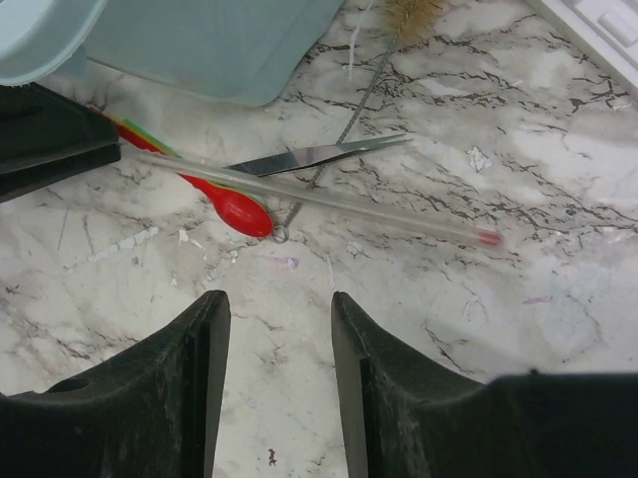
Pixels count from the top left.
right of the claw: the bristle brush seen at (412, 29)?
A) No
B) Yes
B) Yes
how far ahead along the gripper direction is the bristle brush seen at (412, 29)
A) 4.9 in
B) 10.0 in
A) 4.9 in
